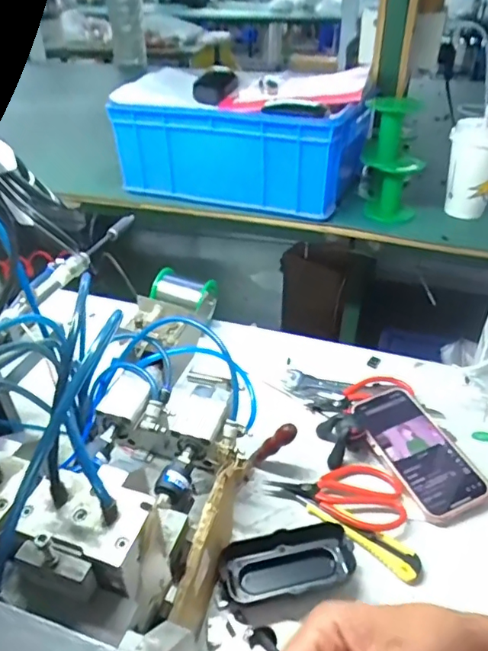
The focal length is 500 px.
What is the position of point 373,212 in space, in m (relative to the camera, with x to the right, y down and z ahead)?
(0.178, -0.156, 0.686)

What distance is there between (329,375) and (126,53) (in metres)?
1.432

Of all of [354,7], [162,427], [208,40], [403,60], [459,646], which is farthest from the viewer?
[208,40]

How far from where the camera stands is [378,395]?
570 millimetres

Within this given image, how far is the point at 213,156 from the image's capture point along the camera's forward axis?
670 millimetres

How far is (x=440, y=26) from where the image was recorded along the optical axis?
0.851 metres

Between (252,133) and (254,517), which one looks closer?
(254,517)

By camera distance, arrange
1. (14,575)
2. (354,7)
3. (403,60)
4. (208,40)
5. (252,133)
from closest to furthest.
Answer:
(14,575)
(252,133)
(403,60)
(354,7)
(208,40)

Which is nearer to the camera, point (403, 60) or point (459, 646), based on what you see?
point (459, 646)

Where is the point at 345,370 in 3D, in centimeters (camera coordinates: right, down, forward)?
(13.2, 5.9, 65.0)

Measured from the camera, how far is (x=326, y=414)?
579 millimetres

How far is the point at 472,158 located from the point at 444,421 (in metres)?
0.328

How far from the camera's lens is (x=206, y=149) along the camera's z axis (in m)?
0.669

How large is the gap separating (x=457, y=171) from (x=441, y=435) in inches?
13.51

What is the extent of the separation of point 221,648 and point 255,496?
0.139 m

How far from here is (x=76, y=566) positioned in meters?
0.253

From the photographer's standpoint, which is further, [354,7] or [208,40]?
[208,40]

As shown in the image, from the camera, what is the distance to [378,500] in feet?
1.561

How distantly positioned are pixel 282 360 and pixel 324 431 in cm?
13.4

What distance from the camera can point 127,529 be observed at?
268 mm

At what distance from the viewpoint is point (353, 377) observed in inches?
25.28

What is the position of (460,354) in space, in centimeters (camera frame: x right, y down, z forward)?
(41.3, 5.5, 95.2)

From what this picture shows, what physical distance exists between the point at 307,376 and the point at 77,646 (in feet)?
1.470
